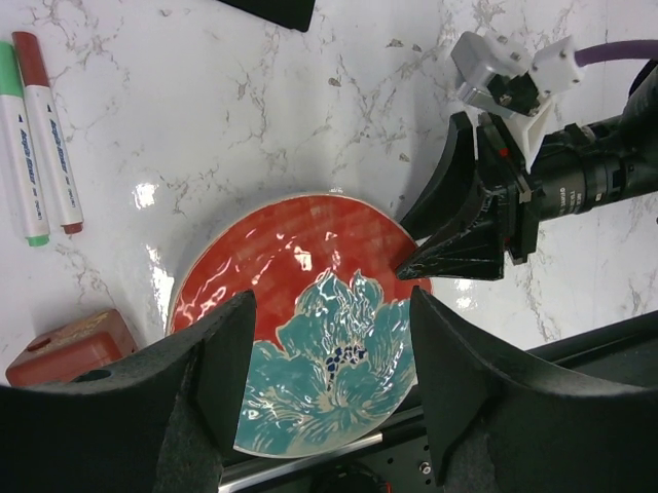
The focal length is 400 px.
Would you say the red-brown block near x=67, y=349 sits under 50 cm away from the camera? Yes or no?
yes
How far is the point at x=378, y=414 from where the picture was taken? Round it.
Approximately 35 cm.
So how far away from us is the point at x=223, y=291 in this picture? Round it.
Looks like 29 cm.
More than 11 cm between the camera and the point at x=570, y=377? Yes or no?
no
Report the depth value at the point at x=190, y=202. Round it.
Depth: 29 cm.
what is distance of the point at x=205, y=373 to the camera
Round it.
Roughly 9 cm.
